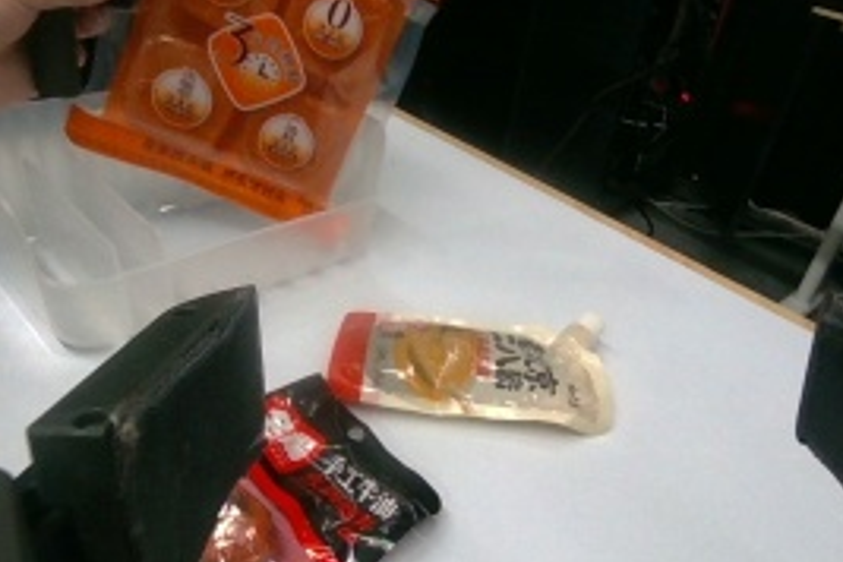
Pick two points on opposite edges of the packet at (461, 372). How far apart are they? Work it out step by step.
Physical span ≈ 16.1 cm
Opposite edges: (329, 371), (604, 375)
Span in the image = √((604 − 329)² + (375 − 371)²) = 275 px
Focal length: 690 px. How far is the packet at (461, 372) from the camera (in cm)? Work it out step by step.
Distance = focal length × physical span / span in the image = 690 × 16.1 / 275 = 40.4 cm
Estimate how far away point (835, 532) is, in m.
0.351
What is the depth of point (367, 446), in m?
0.333
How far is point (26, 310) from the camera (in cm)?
39.2
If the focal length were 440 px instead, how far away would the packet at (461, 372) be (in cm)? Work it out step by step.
Distance = focal length × physical span / span in the image = 440 × 16.1 / 275 = 25.8 cm
